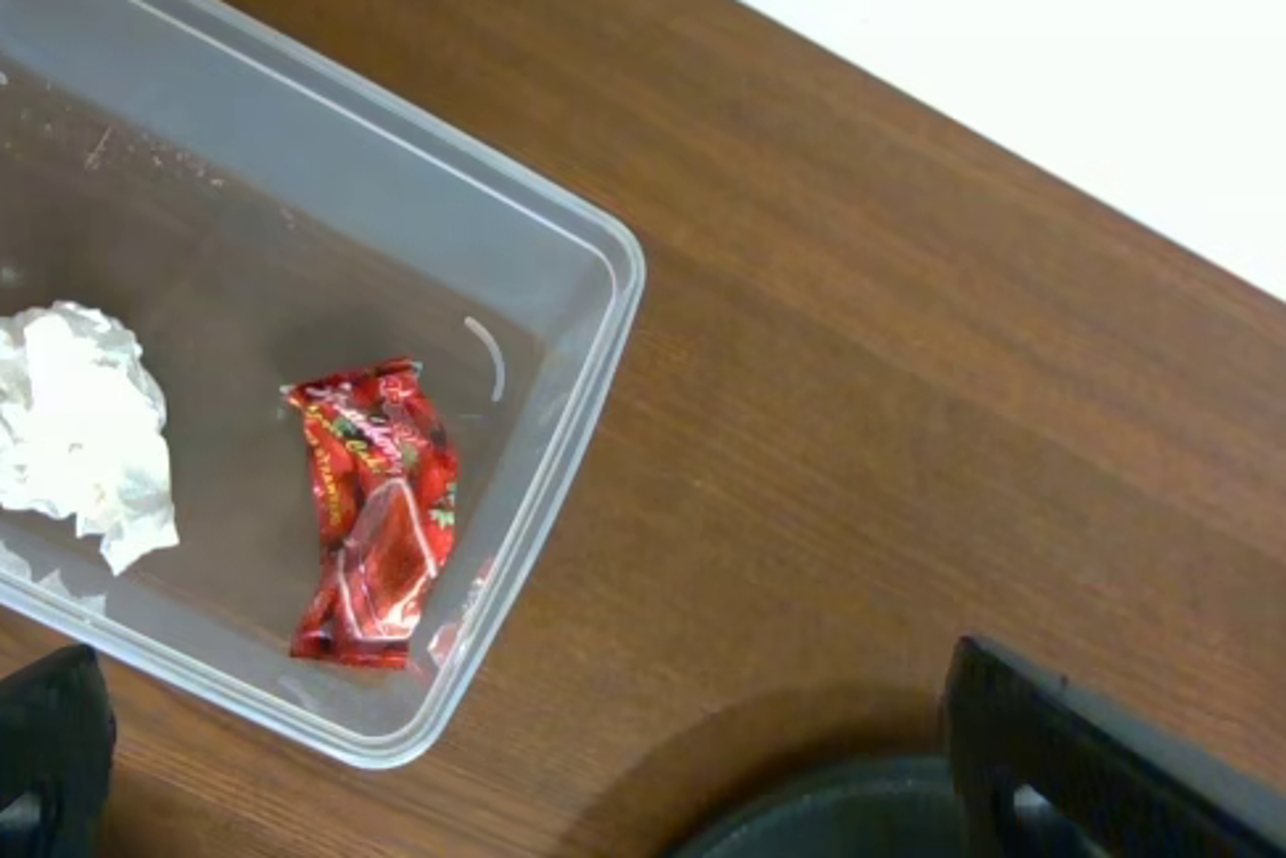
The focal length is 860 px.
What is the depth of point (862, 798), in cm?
35.3
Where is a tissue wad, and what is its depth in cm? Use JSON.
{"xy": [51, 447], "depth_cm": 29.5}
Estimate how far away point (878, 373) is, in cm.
41.1
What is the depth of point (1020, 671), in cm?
8.4
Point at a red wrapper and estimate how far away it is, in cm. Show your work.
Position in the image: (381, 452)
Endpoints: (371, 368), (377, 666)
Size in the image = √((377 - 371)² + (666 - 368)²) = 298 px
Physical size ≈ 10.9 cm
Depth = focal length × physical size / size in the image = 860 × 10.9 / 298 = 31.5 cm
